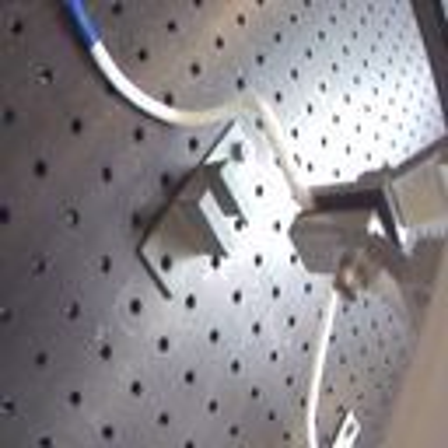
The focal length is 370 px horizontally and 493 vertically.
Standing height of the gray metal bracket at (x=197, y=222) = 28 mm.
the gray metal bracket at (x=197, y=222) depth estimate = 192 mm.
